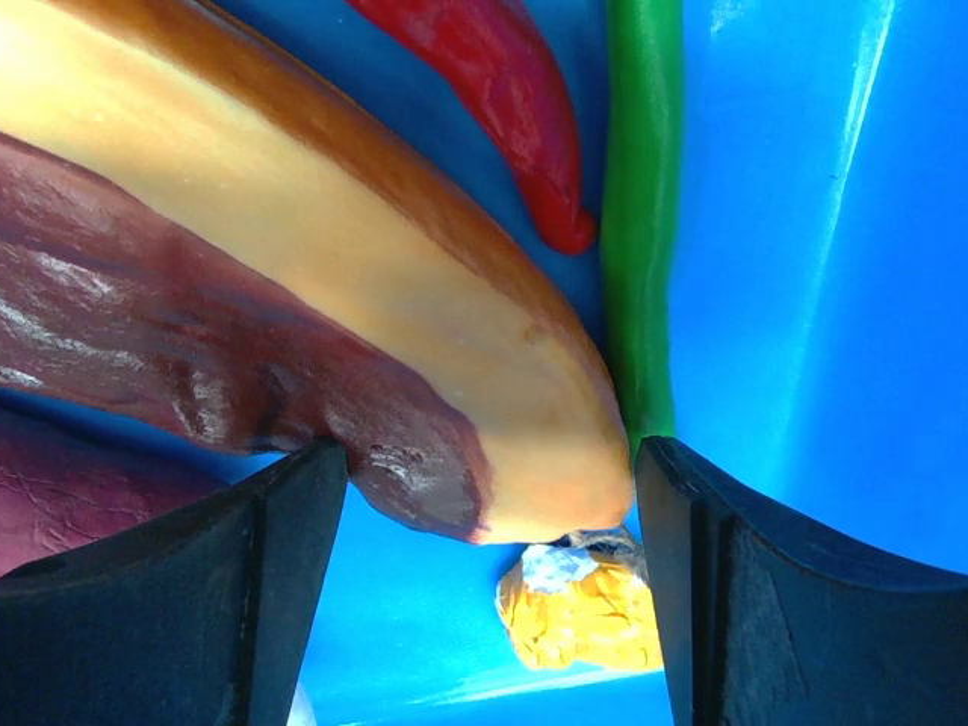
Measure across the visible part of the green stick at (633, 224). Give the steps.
True size: about 1.4 cm
Endpoints: (602, 224), (676, 226)
Size in the image = sqrt((676 - 602)^2 + (226 - 224)^2) = 74 px
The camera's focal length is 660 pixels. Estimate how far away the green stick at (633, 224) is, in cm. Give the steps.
Depth = focal length * true size / size in the image = 660 * 1.4 / 74 = 12.5 cm
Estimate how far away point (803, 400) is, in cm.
17.6
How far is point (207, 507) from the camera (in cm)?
9.7
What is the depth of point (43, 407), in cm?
14.3
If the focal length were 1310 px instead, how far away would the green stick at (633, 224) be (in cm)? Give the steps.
Depth = focal length * true size / size in the image = 1310 * 1.4 / 74 = 24.8 cm
